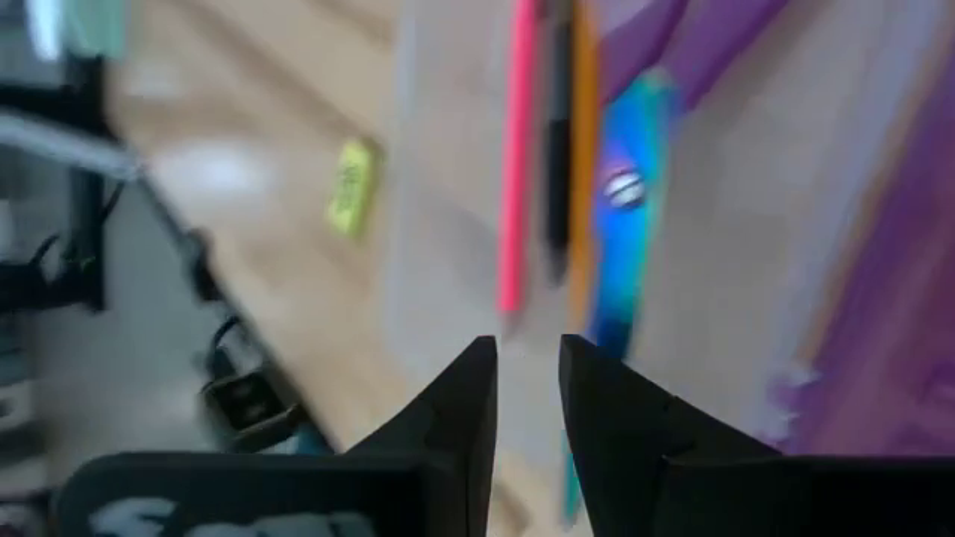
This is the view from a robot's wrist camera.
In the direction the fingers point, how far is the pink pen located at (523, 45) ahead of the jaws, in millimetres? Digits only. 82
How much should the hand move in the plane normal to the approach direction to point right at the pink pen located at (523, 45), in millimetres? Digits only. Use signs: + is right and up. [4, 70]
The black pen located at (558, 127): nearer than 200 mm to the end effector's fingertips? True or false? True.
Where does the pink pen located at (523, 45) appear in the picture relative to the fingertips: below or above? Above.
